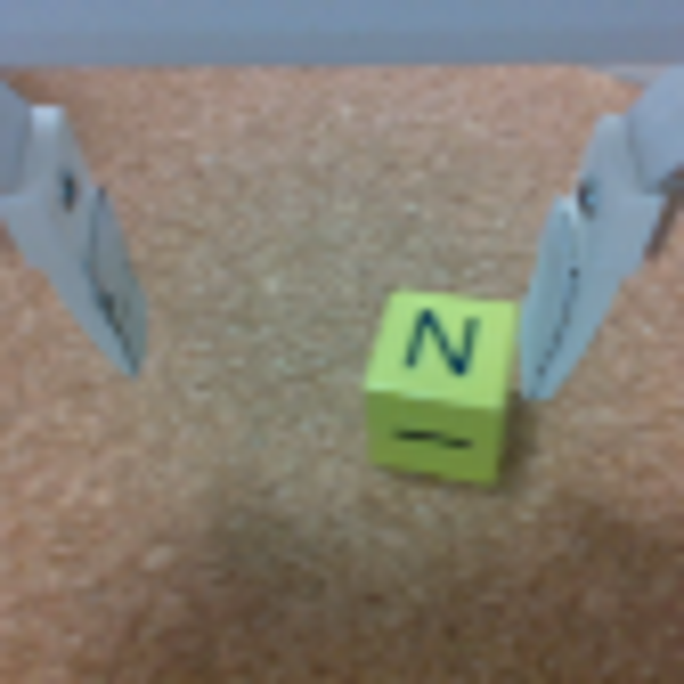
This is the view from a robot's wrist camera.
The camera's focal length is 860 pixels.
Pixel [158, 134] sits 33.9 cm from the camera.
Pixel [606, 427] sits 23.6 cm from the camera.
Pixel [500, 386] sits 20.6 cm from the camera.
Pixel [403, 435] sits 21.8 cm from the camera.
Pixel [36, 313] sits 27.9 cm from the camera.
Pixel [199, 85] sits 35.9 cm from the camera.
